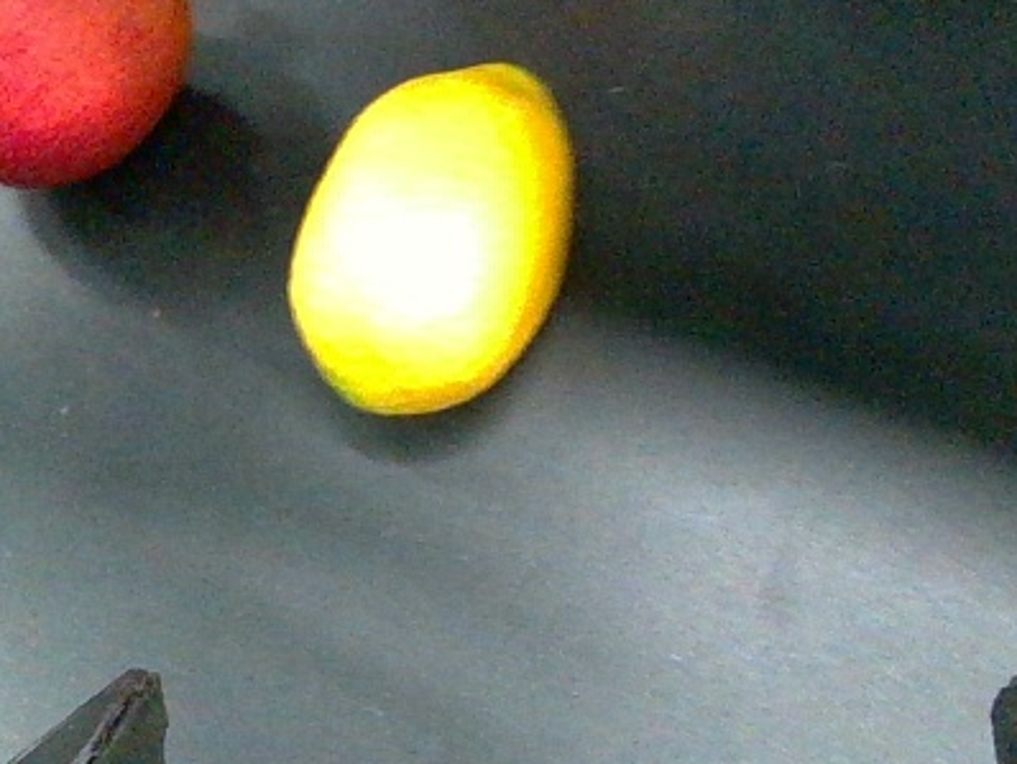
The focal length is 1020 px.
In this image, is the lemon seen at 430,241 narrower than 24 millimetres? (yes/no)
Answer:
no
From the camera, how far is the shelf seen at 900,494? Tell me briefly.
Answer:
Approximately 218 millimetres.
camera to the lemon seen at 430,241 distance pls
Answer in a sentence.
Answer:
It's roughly 202 millimetres from the lens.
